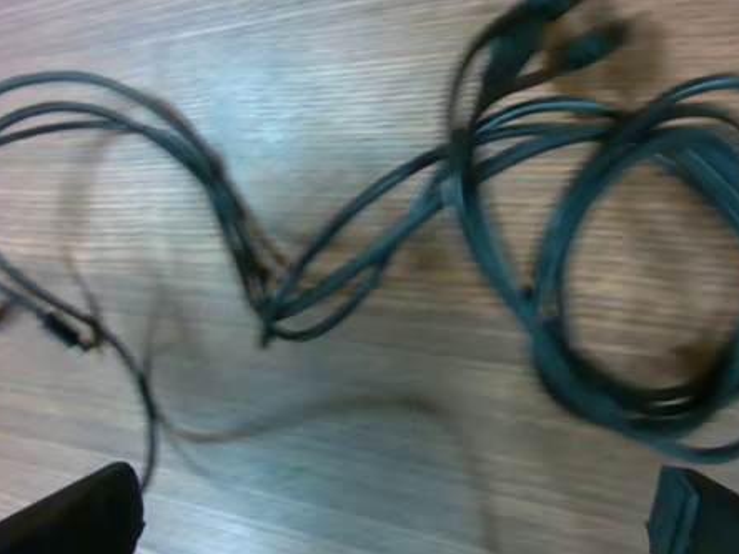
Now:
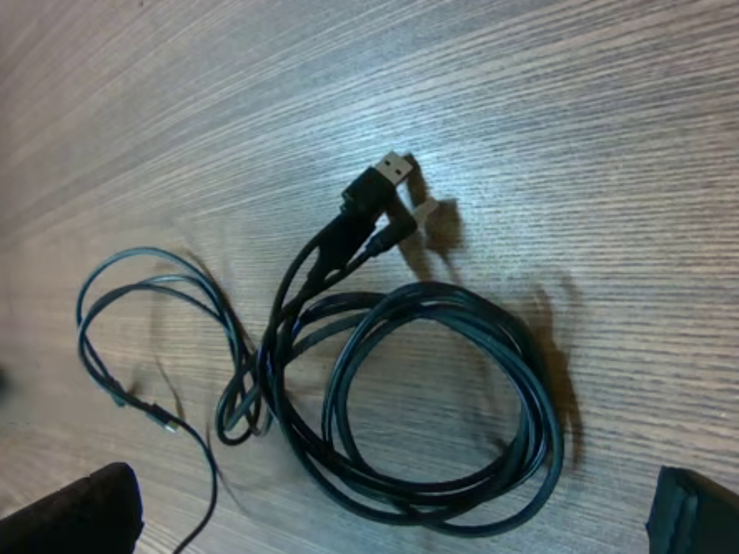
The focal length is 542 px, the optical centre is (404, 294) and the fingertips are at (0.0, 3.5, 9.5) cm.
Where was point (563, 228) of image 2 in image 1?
out of view
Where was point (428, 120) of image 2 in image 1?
out of view
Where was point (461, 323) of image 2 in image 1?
[705, 167]
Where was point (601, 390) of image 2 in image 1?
out of view
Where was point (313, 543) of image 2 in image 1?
[328, 508]
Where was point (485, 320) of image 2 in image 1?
[736, 167]
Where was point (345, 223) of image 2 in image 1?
[536, 12]
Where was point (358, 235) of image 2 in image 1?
[535, 41]
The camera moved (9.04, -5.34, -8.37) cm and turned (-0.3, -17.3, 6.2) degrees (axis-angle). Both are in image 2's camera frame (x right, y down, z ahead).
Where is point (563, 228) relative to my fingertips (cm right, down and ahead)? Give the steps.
In image 1: out of view, so can't triangulate
Estimated depth ≈ 18.7 cm
Right of the camera = (x − centre x) × depth / focal length = (563 − 404) × 18.7 / 542 = 5.5 cm
Down from the camera = (y − centre y) × depth / focal length = (228 − 294) × 18.7 / 542 = -2.3 cm
From the fingertips = (right, down, depth) − fingertips = (5.5, -2.3, 18.7) − (0.0, 3.5, 9.5) = (5.5, -5.8, 9.2) cm
Between the fingers? no
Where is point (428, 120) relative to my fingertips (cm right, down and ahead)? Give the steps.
In image 1: out of view, so can't triangulate
Estimated depth ≈ 21.8 cm
Right of the camera = (x − centre x) × depth / focal length = (428 − 404) × 21.8 / 542 = 1.0 cm
Down from the camera = (y − centre y) × depth / focal length = (120 − 294) × 21.8 / 542 = -7.0 cm
From the fingertips = (right, down, depth) − fingertips = (1.0, -7.0, 21.8) − (0.0, 3.5, 9.5) = (1.0, -10.5, 12.3) cm
Between the fingers? no
